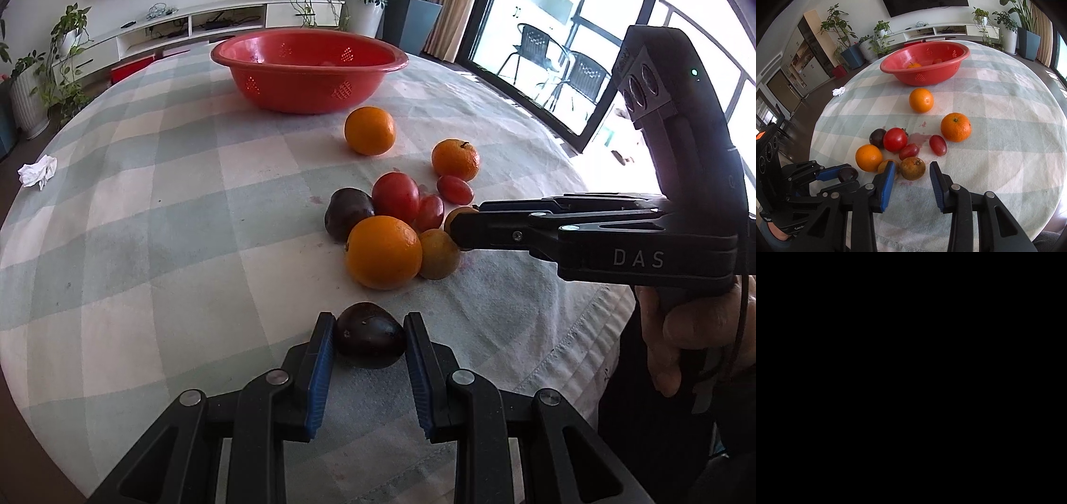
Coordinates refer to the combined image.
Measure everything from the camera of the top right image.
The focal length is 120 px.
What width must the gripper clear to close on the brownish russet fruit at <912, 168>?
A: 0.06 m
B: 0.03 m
B
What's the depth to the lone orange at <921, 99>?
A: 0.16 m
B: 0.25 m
A
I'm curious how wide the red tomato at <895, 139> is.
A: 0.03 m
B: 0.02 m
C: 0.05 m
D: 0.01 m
A
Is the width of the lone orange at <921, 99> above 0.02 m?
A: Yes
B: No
A
